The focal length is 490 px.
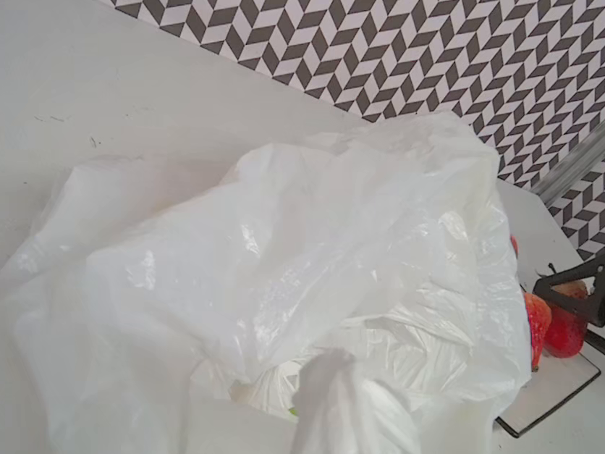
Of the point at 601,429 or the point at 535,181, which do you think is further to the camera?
the point at 535,181

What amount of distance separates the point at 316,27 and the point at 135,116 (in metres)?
0.287

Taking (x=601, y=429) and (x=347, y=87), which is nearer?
(x=601, y=429)

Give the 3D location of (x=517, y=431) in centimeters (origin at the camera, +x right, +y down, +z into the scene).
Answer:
(17.6, 16.1, 41.2)

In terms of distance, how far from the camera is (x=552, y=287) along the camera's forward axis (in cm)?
48.3

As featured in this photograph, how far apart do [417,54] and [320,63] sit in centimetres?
13.1

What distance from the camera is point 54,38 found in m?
0.424

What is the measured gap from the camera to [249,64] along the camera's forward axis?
613mm

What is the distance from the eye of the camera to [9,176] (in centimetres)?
30.3

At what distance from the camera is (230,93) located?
1.742ft

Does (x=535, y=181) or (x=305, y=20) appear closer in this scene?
(x=305, y=20)

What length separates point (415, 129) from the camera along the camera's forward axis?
0.294 metres

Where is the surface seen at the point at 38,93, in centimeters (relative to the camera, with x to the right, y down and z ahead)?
(-20.5, -9.5, 36.9)

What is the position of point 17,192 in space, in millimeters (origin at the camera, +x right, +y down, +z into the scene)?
(-182, -19, 297)

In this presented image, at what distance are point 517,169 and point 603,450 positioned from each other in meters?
0.490

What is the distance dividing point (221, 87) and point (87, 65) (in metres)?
0.148

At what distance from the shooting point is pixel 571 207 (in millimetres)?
887

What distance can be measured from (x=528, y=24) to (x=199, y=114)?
471mm

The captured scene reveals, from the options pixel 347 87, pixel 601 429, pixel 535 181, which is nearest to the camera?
pixel 601 429

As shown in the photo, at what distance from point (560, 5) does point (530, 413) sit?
0.500m

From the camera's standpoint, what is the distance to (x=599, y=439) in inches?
19.02

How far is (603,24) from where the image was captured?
724 millimetres

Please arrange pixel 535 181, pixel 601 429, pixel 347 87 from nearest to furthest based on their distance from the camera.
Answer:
pixel 601 429
pixel 347 87
pixel 535 181
